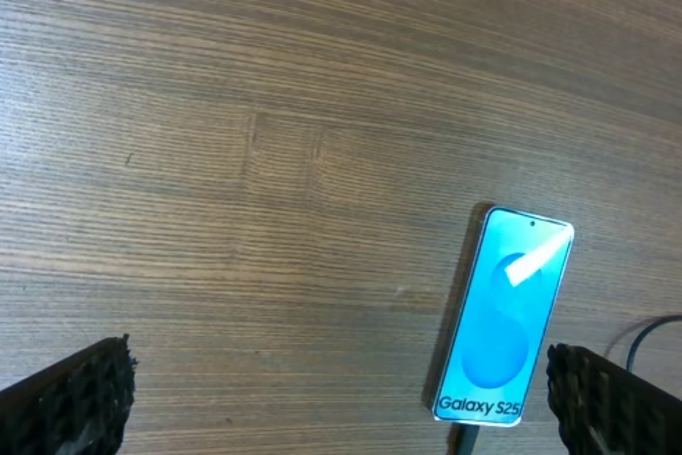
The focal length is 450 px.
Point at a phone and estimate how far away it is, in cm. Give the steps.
Pixel: (523, 249)
Endpoints: (473, 424), (532, 215)
Size in the image = √((532 − 473)² + (424 − 215)²) = 217 px
True size ≈ 14.6 cm
Depth = focal length × true size / size in the image = 450 × 14.6 / 217 = 30.3 cm
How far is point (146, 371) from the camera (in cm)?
24.6
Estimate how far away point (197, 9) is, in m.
0.231
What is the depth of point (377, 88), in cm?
26.2
